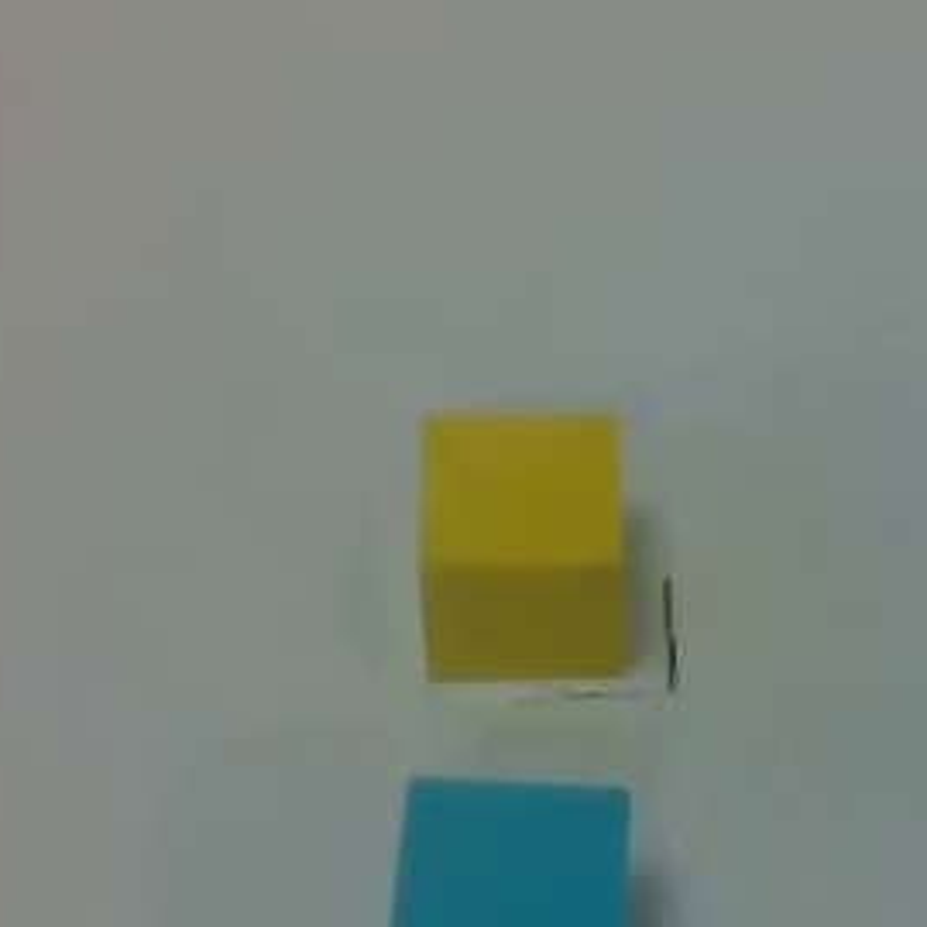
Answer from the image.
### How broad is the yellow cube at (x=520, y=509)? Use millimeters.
Something like 39 millimeters.

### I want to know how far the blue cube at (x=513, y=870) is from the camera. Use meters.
Looks like 0.370 meters.

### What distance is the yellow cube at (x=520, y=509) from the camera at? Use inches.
16.5 inches from the camera.

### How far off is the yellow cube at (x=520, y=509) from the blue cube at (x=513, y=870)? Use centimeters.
Roughly 8.3 centimeters in a straight line.

